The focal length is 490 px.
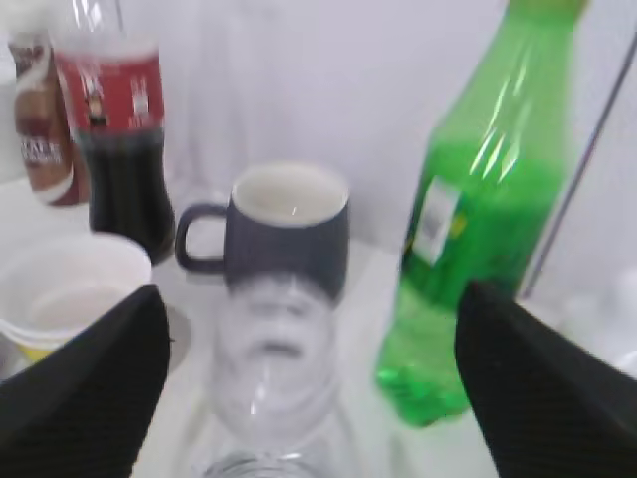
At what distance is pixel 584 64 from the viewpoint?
283mm

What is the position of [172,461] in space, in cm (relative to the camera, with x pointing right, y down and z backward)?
(-7.6, 12.4, -25.4)

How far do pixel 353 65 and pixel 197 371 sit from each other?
234 mm

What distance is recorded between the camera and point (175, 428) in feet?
0.88

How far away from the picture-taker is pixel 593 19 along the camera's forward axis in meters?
0.27

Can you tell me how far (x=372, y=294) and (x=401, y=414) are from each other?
100 mm

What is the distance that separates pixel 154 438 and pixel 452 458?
160mm

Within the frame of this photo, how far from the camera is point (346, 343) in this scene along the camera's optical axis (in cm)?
32.5

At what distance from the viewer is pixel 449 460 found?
0.861ft

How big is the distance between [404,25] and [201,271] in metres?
0.22

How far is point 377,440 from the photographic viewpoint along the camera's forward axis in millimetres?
270

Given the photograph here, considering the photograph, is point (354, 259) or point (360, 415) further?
point (354, 259)

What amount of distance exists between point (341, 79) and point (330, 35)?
0.104ft

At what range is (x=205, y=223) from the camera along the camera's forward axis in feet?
1.41

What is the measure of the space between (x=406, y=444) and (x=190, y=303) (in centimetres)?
16.8

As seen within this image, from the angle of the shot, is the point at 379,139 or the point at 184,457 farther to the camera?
the point at 379,139

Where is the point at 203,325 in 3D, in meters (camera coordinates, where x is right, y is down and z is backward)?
(-0.078, 0.070, -0.327)

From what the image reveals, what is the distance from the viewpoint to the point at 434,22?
311 mm

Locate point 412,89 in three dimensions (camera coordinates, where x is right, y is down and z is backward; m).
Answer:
(0.064, -0.092, -0.342)

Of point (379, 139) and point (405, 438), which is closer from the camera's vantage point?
point (405, 438)

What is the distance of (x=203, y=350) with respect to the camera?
31.1 centimetres
